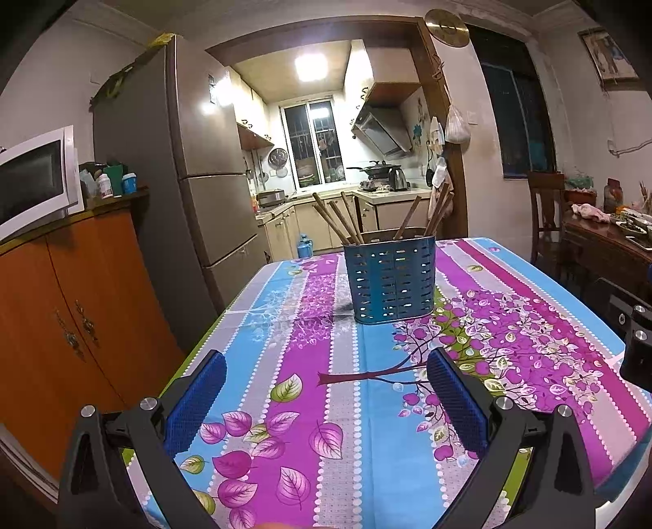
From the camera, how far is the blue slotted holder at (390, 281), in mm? About 388 mm.
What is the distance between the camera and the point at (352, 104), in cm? About 238.4 cm.
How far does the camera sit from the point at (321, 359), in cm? About 36.3 cm.
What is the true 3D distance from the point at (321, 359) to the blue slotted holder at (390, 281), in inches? About 6.4 in.
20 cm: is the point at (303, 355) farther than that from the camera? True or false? True.
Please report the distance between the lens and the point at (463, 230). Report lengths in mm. About 1508 mm.
